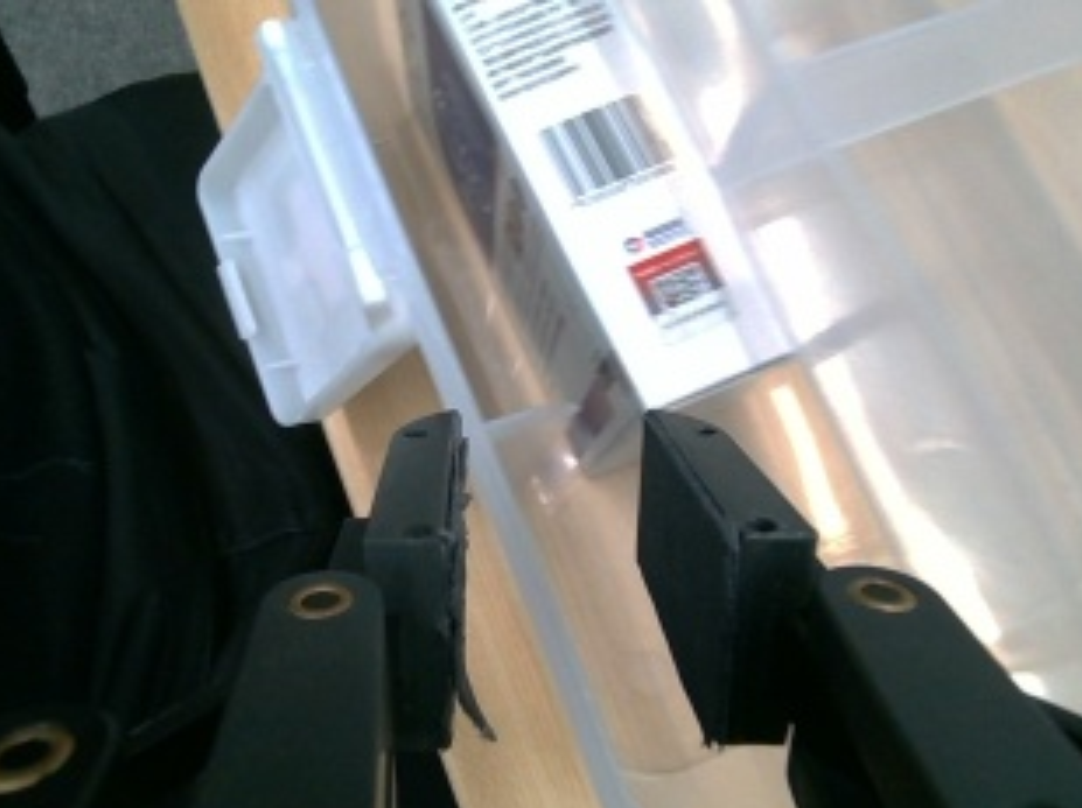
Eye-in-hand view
Input: Ignore everything else; how wide is the barcode @ x=607, y=148? In centimeters, please.
Output: 2.1
Input: How far back from the lens is the barcode @ x=607, y=148? In centimeters, please.
Output: 15.1
